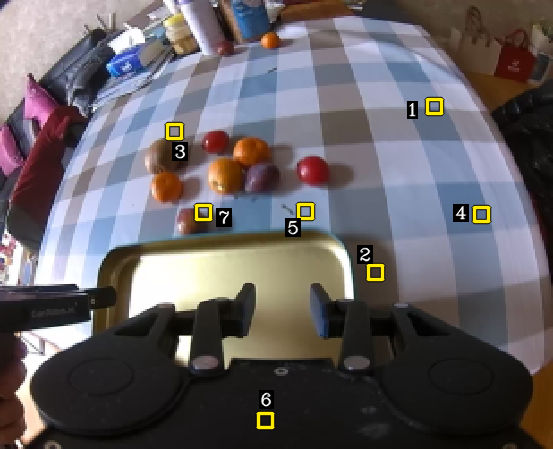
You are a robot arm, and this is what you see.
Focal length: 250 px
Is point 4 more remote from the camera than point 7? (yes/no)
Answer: no
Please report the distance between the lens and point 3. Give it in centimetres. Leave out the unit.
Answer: 38.5
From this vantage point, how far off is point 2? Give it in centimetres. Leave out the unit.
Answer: 23.5
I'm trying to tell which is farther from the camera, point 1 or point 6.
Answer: point 1
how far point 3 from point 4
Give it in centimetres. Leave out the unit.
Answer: 45.8
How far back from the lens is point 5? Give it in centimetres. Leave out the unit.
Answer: 27.6
